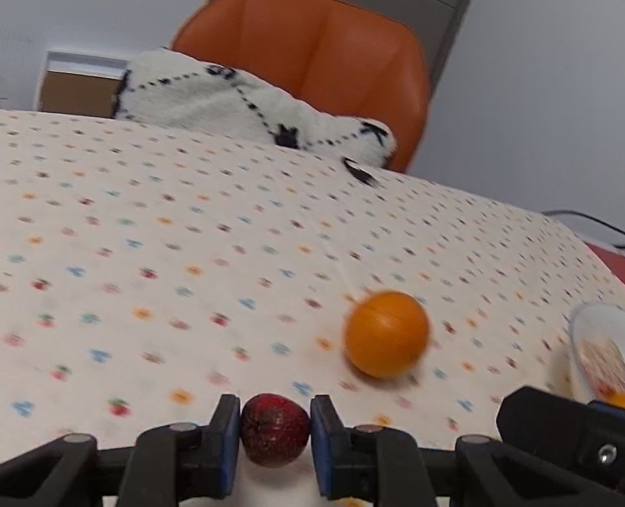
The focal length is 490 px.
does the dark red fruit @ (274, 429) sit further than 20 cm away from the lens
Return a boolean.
false
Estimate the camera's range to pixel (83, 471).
7.8 cm
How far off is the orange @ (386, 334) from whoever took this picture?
21.4 cm
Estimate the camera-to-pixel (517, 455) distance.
8.9 cm
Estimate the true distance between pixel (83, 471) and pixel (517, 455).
8.7 cm
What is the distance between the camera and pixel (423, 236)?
39.9 cm
